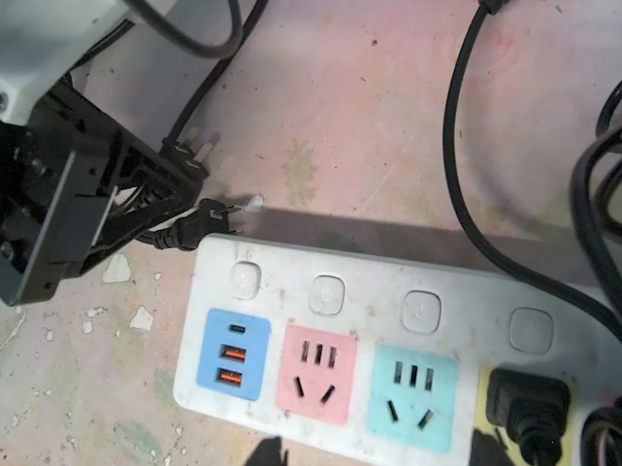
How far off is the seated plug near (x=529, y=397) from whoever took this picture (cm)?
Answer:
Maybe 13 cm.
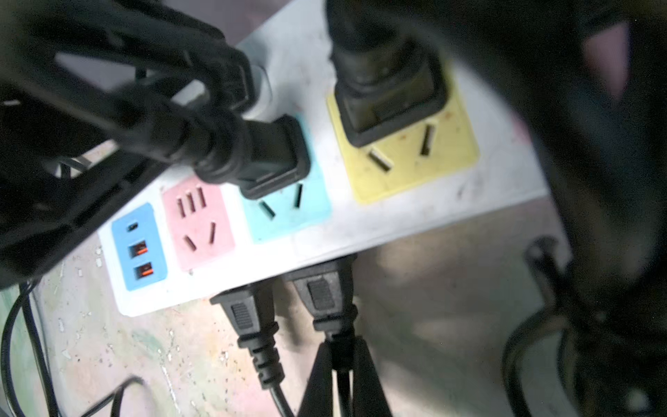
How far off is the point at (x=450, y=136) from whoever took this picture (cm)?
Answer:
Maybe 6 cm.
